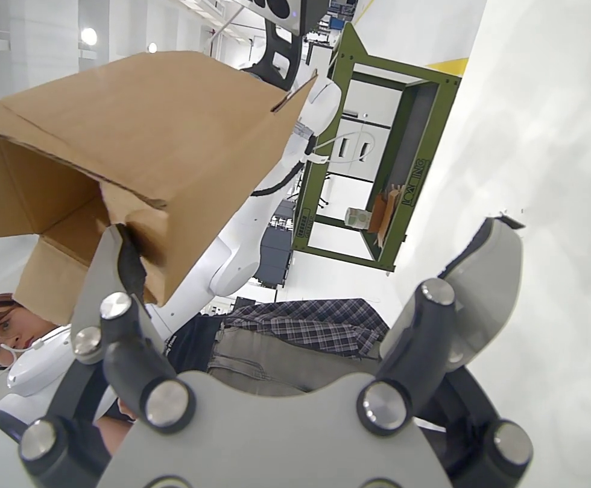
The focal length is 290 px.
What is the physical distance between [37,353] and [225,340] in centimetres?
38.0

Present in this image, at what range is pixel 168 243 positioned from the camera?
4.42 inches

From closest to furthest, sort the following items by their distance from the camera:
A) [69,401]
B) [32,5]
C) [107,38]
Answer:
[69,401] < [32,5] < [107,38]

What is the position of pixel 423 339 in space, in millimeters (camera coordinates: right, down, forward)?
(31, 23, 73)

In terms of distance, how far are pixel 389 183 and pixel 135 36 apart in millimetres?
5402

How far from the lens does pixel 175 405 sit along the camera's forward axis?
0.061 meters

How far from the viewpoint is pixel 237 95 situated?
0.456ft

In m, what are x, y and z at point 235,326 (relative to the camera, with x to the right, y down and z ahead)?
(-0.151, 0.198, 0.744)

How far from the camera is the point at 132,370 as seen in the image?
6.7 cm

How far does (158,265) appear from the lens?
0.127m

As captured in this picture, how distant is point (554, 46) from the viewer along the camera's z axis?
0.249 m

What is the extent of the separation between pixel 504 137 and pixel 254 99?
0.327m

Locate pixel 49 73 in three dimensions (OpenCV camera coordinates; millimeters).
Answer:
(-3278, -2219, 3293)

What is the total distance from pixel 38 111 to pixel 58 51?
508.7cm

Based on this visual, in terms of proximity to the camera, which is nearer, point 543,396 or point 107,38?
point 543,396

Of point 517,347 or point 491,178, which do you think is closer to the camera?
point 517,347

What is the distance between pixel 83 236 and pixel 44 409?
360 millimetres

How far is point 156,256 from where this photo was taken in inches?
4.83

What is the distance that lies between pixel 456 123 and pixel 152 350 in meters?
0.500

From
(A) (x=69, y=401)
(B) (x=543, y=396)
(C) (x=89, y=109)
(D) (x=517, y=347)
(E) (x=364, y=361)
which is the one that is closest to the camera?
(A) (x=69, y=401)

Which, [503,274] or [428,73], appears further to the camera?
[428,73]

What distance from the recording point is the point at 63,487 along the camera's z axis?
0.190 feet

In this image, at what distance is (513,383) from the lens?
0.283 m
